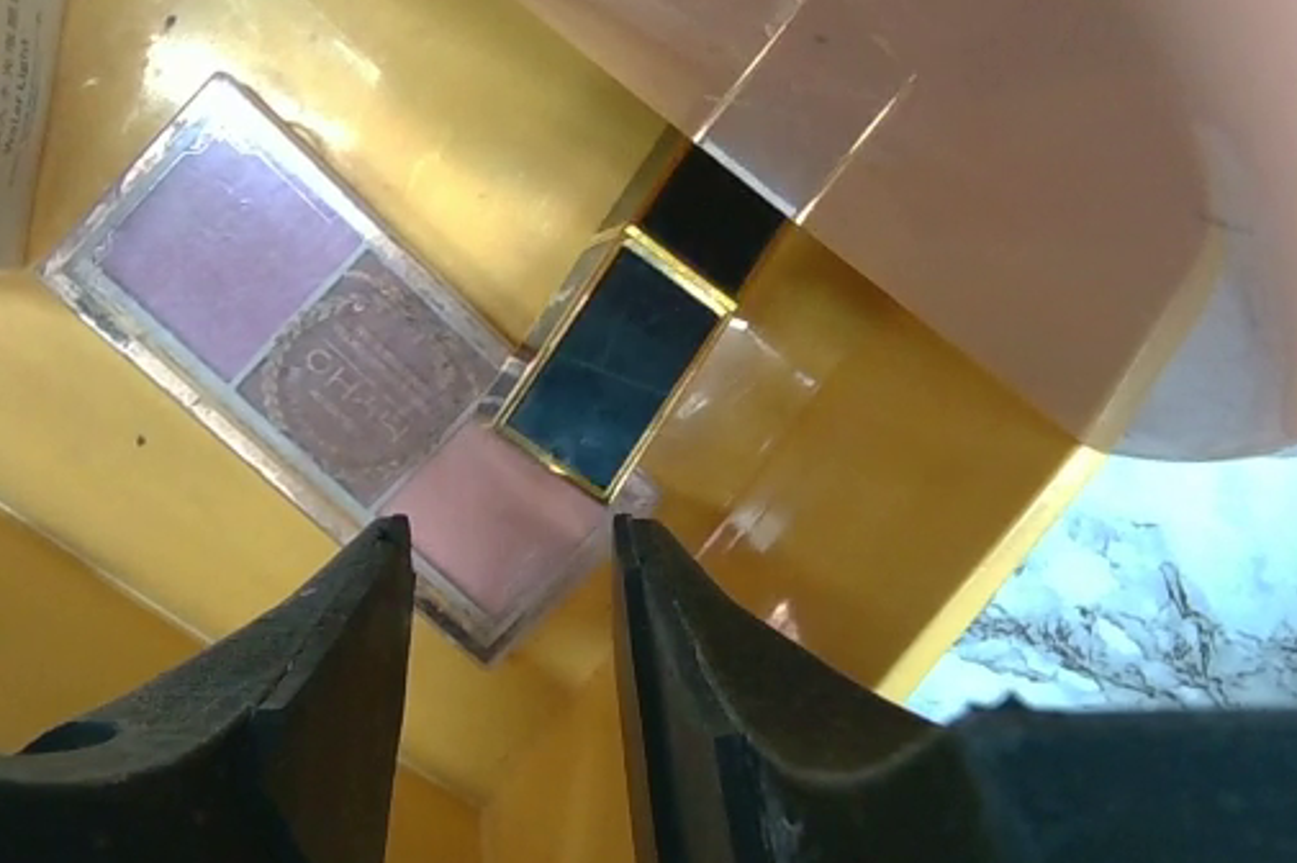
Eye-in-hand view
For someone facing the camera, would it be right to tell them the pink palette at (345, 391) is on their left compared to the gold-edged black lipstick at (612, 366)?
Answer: no
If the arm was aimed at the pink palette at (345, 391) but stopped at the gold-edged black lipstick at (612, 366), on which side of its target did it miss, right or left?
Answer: right
